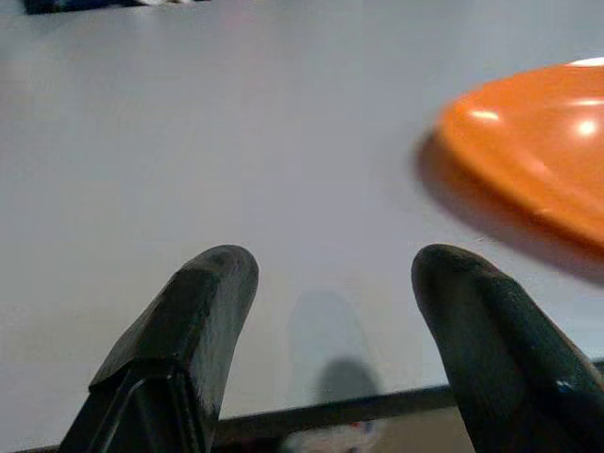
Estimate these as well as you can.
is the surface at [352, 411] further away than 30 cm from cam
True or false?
False
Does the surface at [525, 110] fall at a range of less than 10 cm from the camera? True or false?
False
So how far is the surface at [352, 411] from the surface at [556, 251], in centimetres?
10.0 cm
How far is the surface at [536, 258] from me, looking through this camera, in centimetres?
14.5 cm
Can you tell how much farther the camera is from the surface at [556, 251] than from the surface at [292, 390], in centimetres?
3.4 cm
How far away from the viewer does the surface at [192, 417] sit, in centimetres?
6.3 cm
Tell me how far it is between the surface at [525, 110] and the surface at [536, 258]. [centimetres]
12.4 cm
